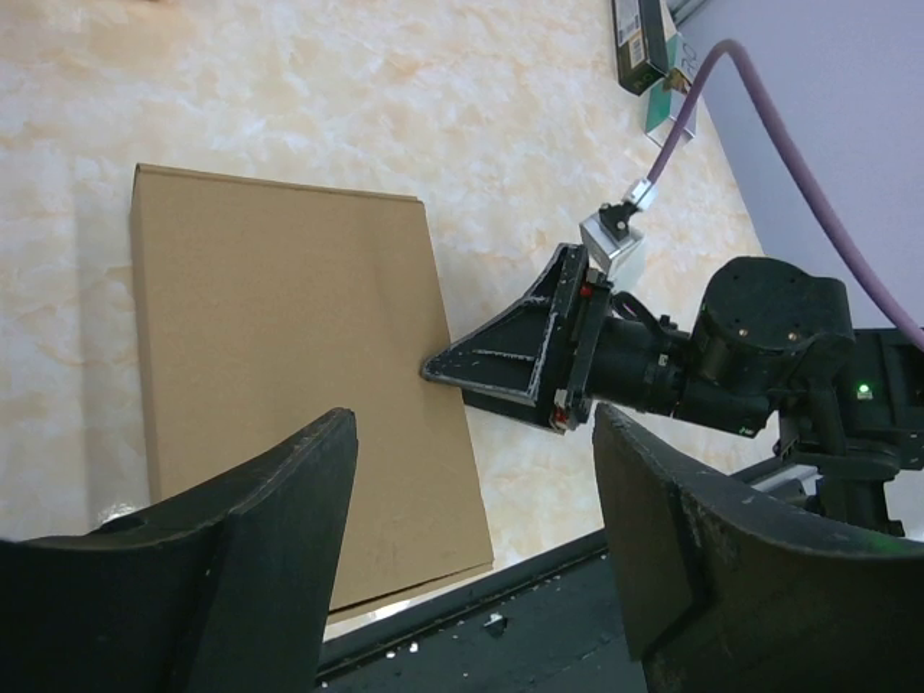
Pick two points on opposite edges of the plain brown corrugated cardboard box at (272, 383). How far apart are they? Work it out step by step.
Real span ≈ 17.3 cm
Opposite edges: (144, 409), (436, 351)
Span in the image = √((436 − 144)² + (409 − 351)²) = 298 px
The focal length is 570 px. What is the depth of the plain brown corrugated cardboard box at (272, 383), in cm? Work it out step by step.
Distance = focal length × real span ÷ span in the image = 570 × 17.3 ÷ 298 = 33.1 cm
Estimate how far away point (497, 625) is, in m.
0.405
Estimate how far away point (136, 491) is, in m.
0.316
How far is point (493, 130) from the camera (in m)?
0.571
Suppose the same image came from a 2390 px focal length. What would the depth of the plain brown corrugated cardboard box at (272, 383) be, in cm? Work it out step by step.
Distance = focal length × real span ÷ span in the image = 2390 × 17.3 ÷ 298 = 138.7 cm
